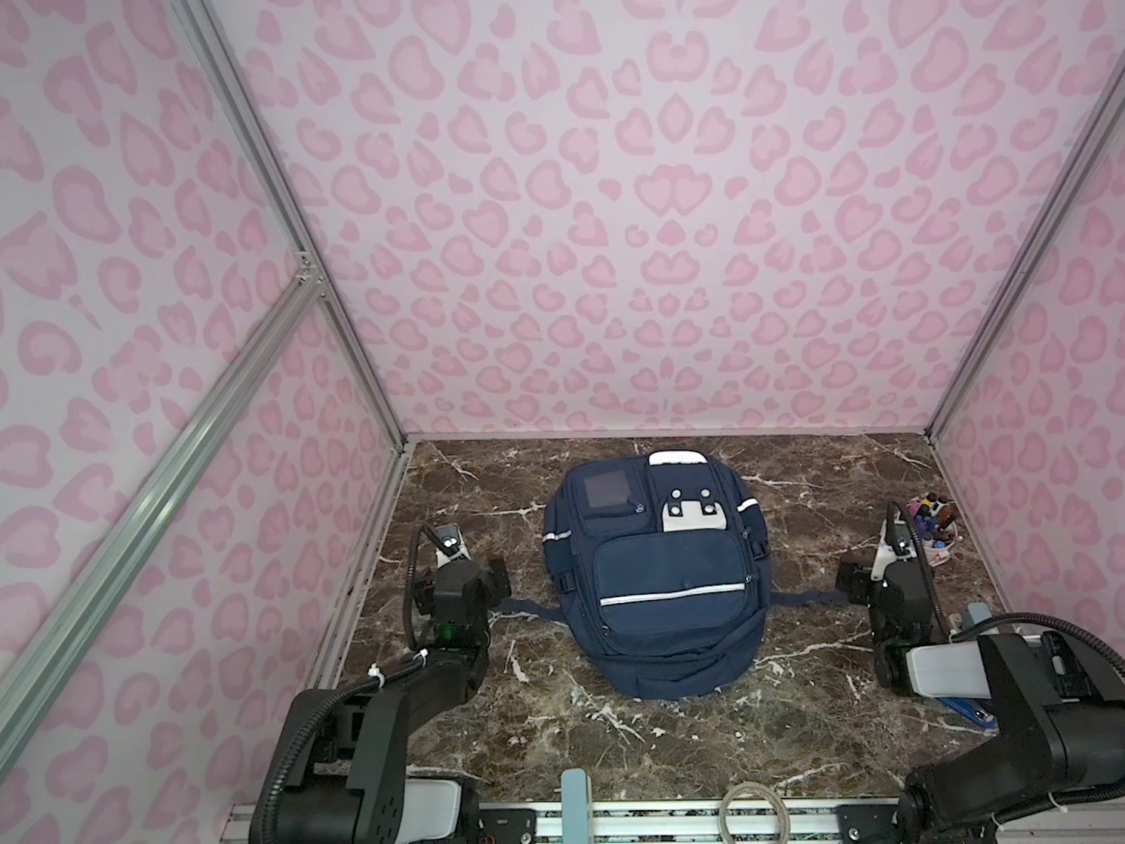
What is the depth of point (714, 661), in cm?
85.8
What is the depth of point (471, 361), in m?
1.121
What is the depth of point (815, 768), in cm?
80.9
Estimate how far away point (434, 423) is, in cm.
125.3
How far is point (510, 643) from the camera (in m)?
0.933
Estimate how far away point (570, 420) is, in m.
1.247
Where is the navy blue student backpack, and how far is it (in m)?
(659, 561), 0.909 m
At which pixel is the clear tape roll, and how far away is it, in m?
(786, 826), 0.739 m
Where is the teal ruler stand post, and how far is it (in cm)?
(577, 787), 74.1 cm
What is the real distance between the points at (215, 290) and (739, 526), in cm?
85.5
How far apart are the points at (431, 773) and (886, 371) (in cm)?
108.3
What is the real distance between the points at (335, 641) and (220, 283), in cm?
58.4
